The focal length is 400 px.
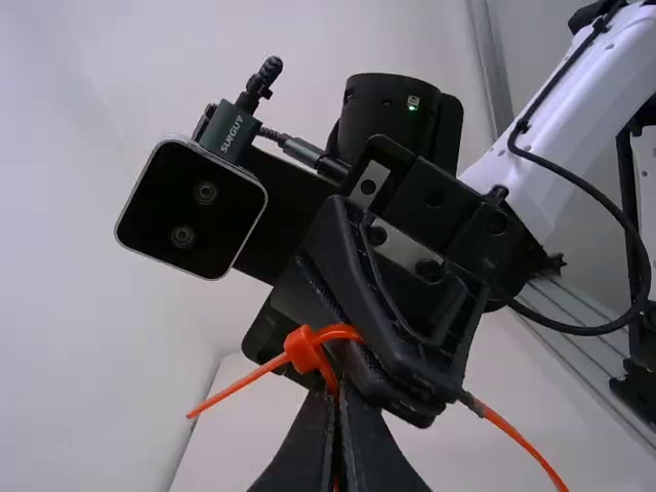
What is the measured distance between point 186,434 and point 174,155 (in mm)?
781

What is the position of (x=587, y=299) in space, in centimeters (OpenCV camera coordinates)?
(45.2, 9.0, 71.4)

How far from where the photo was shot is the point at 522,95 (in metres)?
0.83

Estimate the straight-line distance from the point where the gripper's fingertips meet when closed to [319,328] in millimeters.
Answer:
19

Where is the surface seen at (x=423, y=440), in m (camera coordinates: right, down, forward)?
(0.128, 0.280, 0.585)

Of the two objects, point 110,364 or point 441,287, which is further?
point 110,364

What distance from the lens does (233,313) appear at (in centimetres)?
99.0

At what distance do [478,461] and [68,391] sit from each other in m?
0.56

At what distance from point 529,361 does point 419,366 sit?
0.69m

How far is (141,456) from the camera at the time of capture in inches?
24.87

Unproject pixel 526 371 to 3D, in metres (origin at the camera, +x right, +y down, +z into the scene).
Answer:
(0.308, 0.198, 0.647)

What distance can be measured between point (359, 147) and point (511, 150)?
4.46 inches

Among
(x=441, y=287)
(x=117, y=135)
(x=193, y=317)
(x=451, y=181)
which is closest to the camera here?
(x=441, y=287)

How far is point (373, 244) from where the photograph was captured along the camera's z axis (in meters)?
0.14

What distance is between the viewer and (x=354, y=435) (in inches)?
2.55

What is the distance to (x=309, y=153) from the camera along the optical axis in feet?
0.66

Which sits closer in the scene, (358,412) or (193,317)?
(358,412)

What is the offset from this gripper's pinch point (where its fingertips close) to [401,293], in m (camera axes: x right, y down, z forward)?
(0.021, -0.020, 0.039)

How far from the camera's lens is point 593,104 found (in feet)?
0.87

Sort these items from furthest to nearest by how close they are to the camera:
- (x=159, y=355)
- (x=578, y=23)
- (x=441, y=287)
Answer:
1. (x=159, y=355)
2. (x=578, y=23)
3. (x=441, y=287)

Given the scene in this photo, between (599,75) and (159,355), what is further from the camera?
(159,355)

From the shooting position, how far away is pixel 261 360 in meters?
0.15

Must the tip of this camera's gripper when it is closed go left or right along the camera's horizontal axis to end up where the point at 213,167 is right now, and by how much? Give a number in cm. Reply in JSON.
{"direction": "left", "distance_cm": 4.4}

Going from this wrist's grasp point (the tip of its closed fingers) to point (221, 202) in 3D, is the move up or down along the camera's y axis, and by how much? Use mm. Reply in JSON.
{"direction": "up", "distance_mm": 52}

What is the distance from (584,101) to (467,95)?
642 millimetres

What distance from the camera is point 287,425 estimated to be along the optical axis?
704mm

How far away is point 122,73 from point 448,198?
2.905 ft
